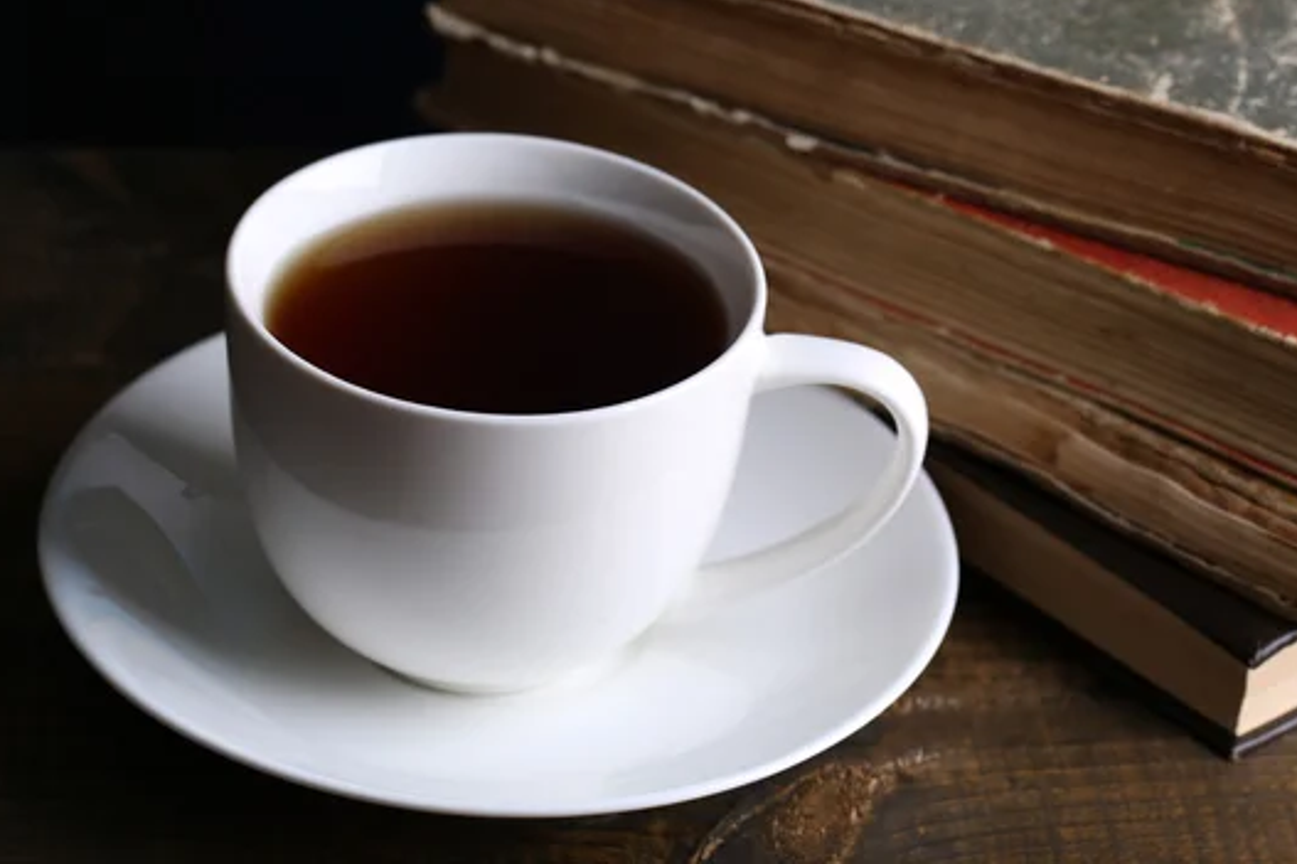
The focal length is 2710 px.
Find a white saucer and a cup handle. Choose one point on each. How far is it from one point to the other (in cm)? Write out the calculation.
White saucer: at (483, 752), depth ≈ 43.0 cm
Cup handle: at (869, 505), depth ≈ 45.1 cm
Offset across the image ≈ 7.3 cm
Depth offset = 45.1 - 43.0 = 2.1 cm
Straight-line distance = √(offset across the image² + depth offset²) = √(7.3² + 2.1²) = 7.6 cm
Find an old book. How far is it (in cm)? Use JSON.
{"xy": [948, 360], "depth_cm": 51.0}
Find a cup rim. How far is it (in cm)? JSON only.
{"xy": [466, 412], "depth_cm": 41.9}
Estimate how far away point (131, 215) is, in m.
0.589
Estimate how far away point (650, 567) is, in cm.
43.5
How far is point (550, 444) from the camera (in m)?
0.408
